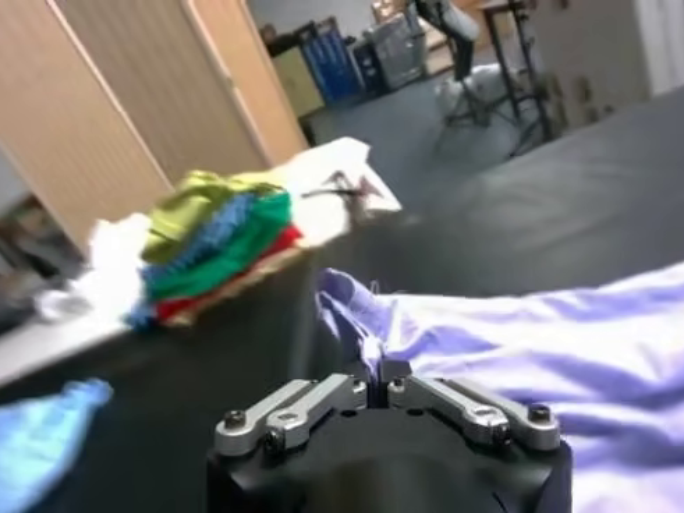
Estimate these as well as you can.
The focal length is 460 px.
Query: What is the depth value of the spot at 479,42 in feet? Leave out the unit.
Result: 13.2
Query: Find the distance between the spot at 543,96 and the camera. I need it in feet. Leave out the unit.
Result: 6.4
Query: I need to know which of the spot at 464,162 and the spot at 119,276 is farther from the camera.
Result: spot at 464,162
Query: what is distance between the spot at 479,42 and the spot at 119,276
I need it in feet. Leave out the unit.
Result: 13.3
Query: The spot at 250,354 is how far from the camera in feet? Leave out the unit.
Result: 1.5
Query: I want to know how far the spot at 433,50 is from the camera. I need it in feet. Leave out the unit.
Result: 17.4
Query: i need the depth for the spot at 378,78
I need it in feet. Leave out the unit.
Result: 20.6
